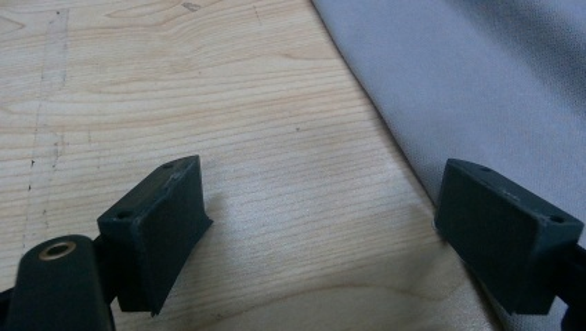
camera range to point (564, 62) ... 134 millimeters
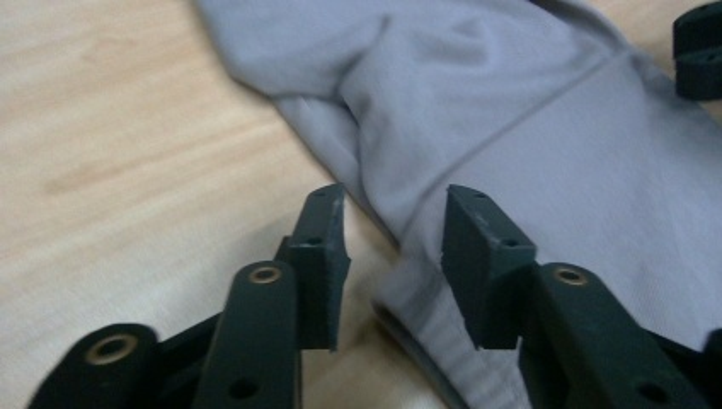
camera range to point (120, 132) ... 139 millimeters
